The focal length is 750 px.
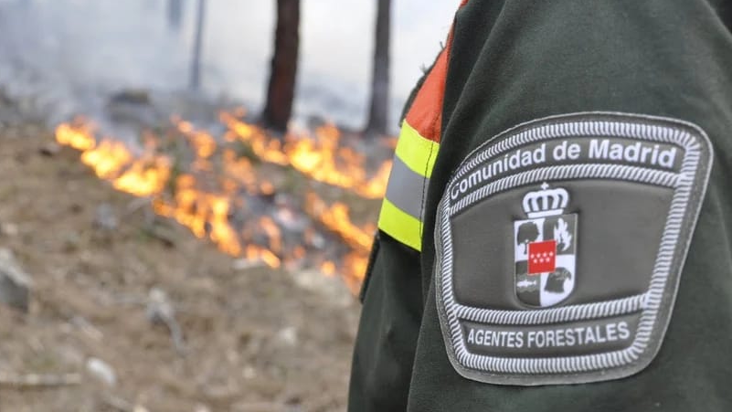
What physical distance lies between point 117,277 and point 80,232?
929 millimetres

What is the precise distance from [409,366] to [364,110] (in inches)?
951

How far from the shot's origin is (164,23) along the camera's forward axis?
31.9 m

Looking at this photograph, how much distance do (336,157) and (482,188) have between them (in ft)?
35.3

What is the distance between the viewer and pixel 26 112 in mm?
11873

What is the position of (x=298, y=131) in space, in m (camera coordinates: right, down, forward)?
(-1.16, -1.27, 12.84)

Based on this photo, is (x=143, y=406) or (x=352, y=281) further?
(x=352, y=281)

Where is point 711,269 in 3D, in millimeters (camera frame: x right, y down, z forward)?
(307, 58, 708)

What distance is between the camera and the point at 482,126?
2.81 ft

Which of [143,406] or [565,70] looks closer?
[565,70]

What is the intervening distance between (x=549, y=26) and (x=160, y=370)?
4.64 metres

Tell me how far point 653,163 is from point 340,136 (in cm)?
1253

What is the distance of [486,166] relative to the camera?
832mm

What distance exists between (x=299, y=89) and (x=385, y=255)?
25737 millimetres

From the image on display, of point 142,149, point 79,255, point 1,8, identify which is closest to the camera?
point 79,255

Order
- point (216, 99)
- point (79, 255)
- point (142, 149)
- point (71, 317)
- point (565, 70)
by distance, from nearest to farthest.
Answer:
point (565, 70) → point (71, 317) → point (79, 255) → point (142, 149) → point (216, 99)

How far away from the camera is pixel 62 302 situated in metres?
5.37

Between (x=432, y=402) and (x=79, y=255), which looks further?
(x=79, y=255)

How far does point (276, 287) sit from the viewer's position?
22.8 ft

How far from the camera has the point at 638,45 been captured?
785mm

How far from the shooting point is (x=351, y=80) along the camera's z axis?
31.0m

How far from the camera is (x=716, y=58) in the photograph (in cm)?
78

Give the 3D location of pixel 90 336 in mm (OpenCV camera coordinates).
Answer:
(-1937, 916, 5081)
